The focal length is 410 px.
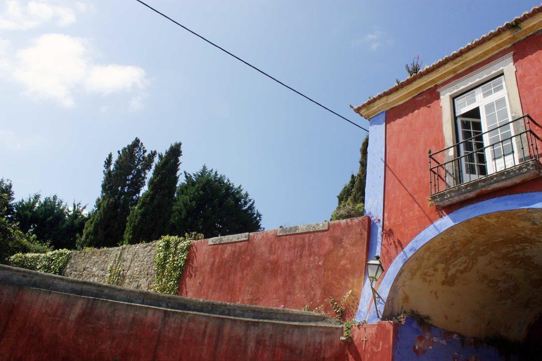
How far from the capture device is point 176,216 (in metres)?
26.8

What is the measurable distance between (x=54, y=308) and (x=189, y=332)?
1.66 meters

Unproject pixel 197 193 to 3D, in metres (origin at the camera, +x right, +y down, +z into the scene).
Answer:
(-5.15, 0.93, 28.52)

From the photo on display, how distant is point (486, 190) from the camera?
6660mm

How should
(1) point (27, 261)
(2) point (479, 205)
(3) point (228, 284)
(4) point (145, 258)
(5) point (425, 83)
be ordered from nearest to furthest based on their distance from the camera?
(2) point (479, 205) → (5) point (425, 83) → (3) point (228, 284) → (4) point (145, 258) → (1) point (27, 261)

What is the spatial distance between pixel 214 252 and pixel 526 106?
816 cm

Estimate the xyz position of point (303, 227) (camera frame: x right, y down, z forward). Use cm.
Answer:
(77, 110, 959)

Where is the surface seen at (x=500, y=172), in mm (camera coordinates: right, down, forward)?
(3623, -125, 6406)

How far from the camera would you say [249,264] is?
1030 cm

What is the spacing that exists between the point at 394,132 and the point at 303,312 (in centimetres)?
444

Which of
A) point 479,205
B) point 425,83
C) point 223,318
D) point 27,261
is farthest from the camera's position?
point 27,261

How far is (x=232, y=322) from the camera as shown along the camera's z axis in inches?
227

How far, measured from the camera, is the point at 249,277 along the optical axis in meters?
10.1

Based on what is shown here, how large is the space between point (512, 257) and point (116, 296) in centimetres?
733

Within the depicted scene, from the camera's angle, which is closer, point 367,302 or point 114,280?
point 367,302

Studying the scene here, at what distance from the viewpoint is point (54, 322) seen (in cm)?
454

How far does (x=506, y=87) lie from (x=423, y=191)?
235 centimetres

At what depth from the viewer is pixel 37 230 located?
96.5 feet

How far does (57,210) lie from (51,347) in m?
29.8

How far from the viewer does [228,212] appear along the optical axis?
1166 inches

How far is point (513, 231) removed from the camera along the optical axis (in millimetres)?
7078

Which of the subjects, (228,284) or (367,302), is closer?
(367,302)

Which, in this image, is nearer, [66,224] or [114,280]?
[114,280]
